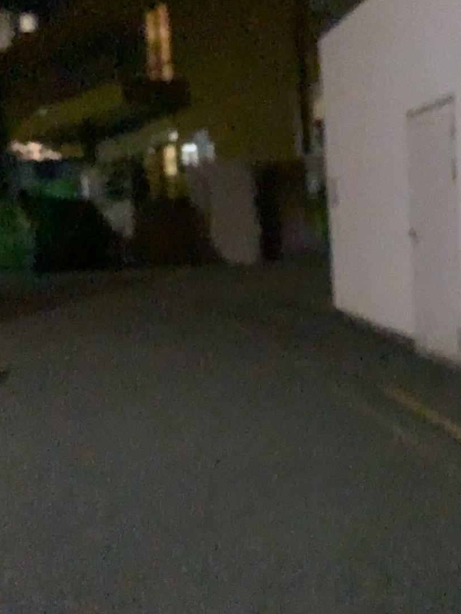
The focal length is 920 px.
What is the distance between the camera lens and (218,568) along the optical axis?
3549 millimetres

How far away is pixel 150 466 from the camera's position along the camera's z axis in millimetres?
4988

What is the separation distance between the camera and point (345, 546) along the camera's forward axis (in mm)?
3692

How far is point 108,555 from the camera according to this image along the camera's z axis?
3.76 meters

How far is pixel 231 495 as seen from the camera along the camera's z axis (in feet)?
14.5
